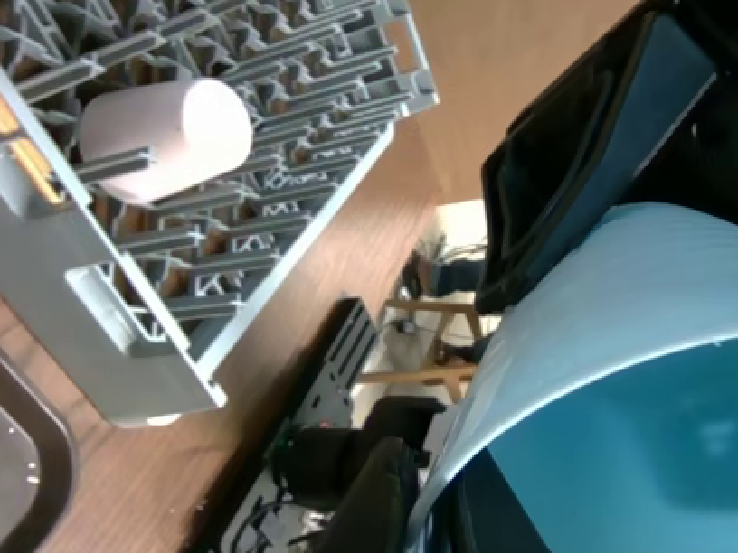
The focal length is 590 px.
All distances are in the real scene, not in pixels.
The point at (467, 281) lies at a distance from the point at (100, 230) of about 80.3 inches.
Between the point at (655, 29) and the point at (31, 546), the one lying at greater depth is the point at (31, 546).
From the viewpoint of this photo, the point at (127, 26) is 16.7 inches away.
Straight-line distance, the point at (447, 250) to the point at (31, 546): 106.5 inches.
